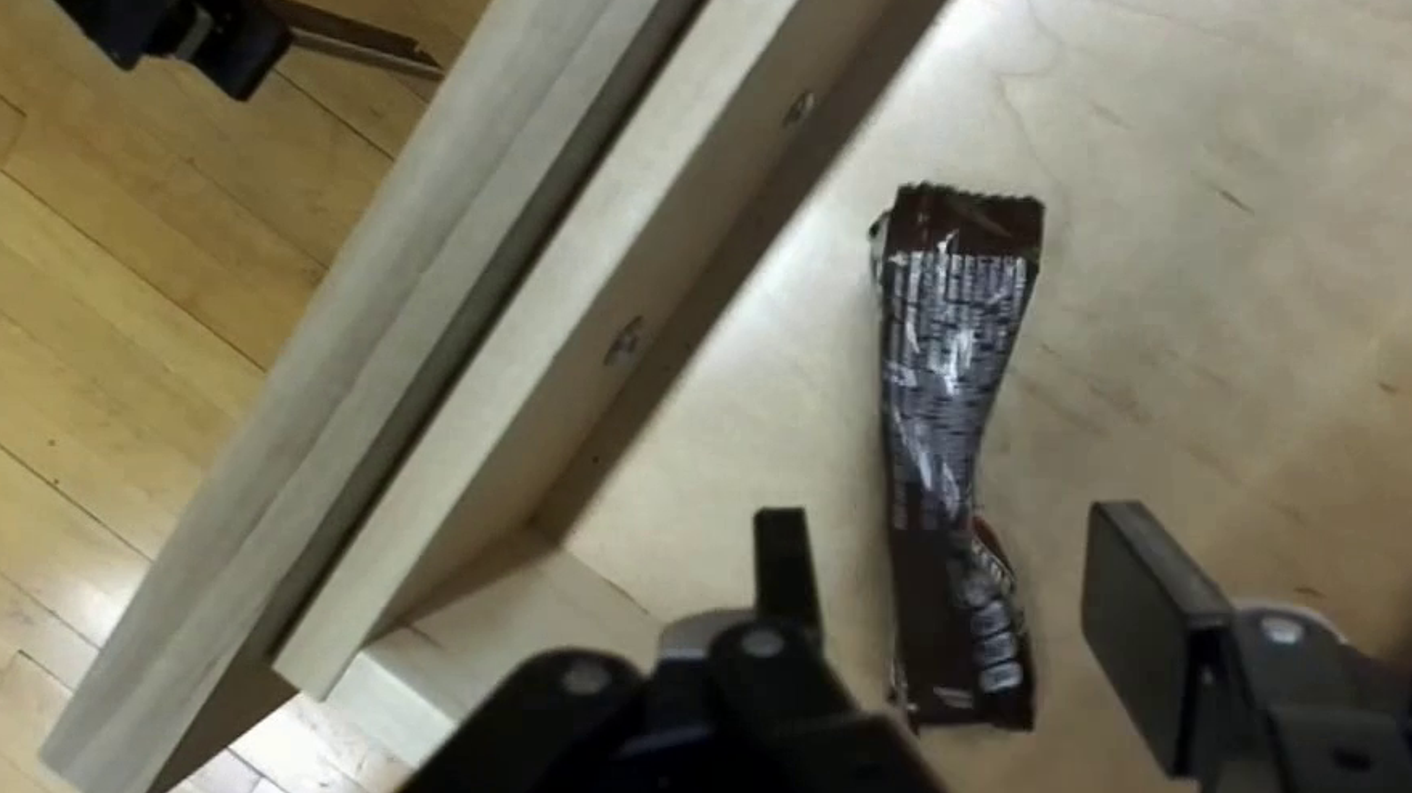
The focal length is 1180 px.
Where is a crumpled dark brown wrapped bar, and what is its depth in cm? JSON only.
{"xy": [961, 370], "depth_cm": 26.2}
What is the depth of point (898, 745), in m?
0.101
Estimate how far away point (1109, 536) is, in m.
0.158
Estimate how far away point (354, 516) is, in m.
0.198
